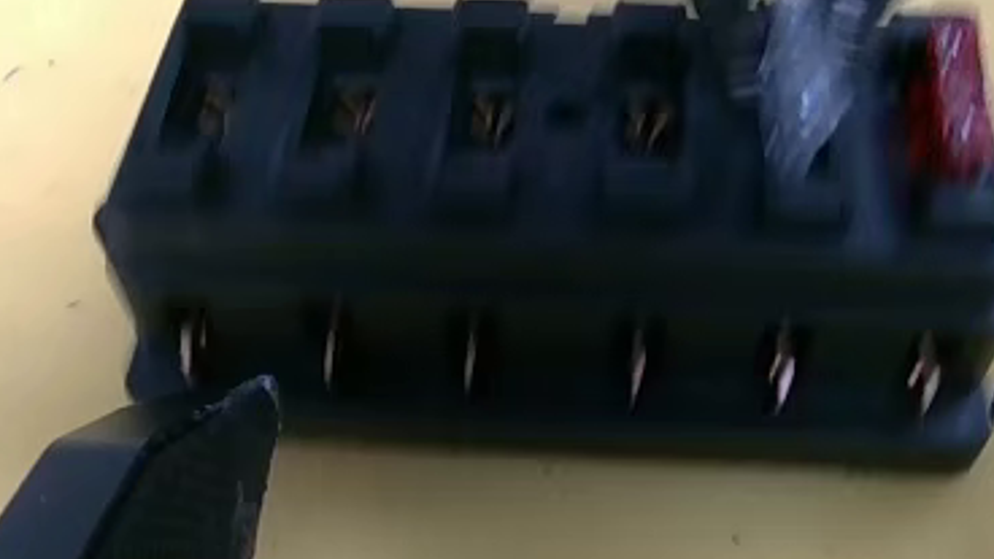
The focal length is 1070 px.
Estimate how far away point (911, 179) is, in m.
0.104
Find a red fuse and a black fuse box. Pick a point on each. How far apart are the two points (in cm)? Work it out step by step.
Red fuse: at (949, 114), depth ≈ 10.3 cm
Black fuse box: at (474, 220), depth ≈ 10.6 cm
Gap across the image ≈ 4.7 cm
Depth gap = 10.6 - 10.3 = 0.3 cm
Distance = √(gap across the image² + depth gap²) = √(4.7² + 0.3²) = 4.7 cm
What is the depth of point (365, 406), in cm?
11.8
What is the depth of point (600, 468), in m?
0.120
